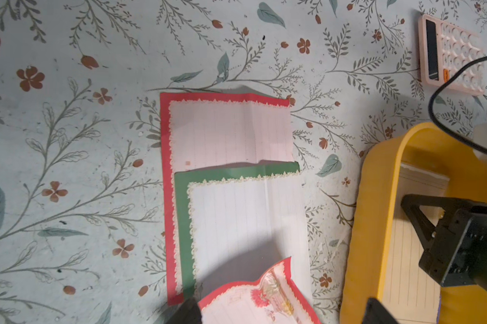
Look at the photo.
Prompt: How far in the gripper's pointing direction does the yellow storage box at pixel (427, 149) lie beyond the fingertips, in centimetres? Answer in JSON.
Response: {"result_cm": 20.8}

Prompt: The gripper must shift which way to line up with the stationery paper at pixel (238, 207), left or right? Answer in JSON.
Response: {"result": "left"}

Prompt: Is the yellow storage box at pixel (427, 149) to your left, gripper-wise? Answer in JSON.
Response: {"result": false}

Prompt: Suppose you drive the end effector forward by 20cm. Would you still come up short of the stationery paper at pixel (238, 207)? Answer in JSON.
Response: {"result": false}

